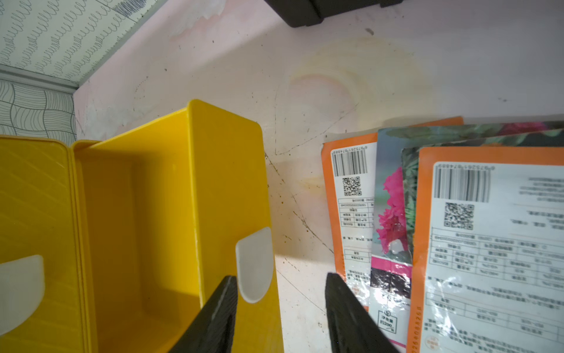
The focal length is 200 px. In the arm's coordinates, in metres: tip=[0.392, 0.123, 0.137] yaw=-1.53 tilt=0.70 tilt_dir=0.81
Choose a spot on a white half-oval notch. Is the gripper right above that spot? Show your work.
White half-oval notch: at (253, 248)
Where the gripper would land: (339, 230)
Offset right in the image ≈ -0.029 m
Offset up in the image ≈ 0.007 m, ignoring height (the point only appears below the landing spot because of the viewpoint)
Image right, in the arm's axes = (cos(yaw), sin(yaw)) = (cos(-1.53), sin(-1.53)) = (0.041, -0.999)
Image up, in the arm's axes = (-sin(yaw), cos(yaw)) = (0.999, 0.041)
Move = offset right * image right + offset up * image up = -0.029 * (0.041, -0.999) + 0.007 * (0.999, 0.041) = (0.006, 0.029) m
Goal = tip + move = (0.392, 0.123) + (0.006, 0.029) = (0.398, 0.152) m
Distance to move = sqrt(0.006^2 + 0.029^2) = 0.030 m
Lined up (within 0.02 m)? 0.030 >= 0.02, so no
